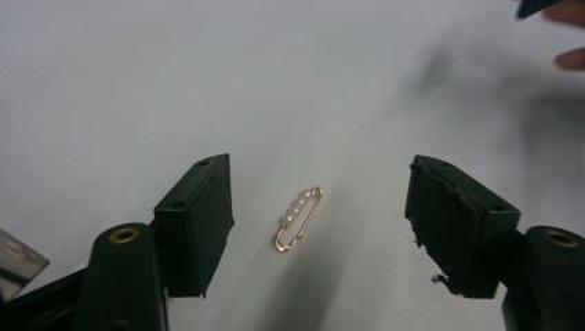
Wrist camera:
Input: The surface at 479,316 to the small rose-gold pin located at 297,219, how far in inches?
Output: 3.5 inches
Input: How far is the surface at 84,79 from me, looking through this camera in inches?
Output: 6.8 inches
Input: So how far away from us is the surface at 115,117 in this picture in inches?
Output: 6.3 inches
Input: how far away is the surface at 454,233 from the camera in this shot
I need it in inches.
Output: 2.9 inches
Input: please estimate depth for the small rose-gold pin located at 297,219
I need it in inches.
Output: 5.5 inches
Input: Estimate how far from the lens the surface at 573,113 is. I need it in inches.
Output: 8.8 inches
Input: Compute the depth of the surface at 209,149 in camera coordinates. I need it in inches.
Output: 6.1 inches
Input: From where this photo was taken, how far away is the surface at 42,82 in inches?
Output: 6.5 inches
